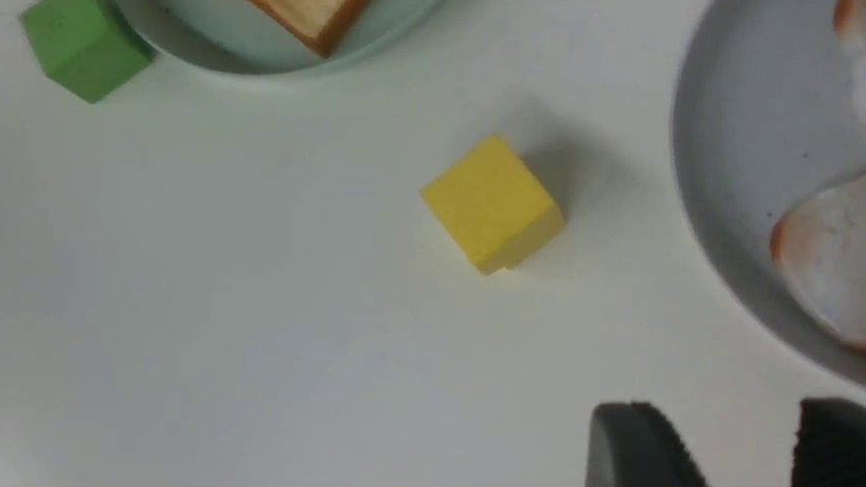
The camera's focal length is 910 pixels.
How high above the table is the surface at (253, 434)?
About 0 mm.
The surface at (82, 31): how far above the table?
About 34 mm.
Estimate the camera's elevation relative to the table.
About 333 mm.
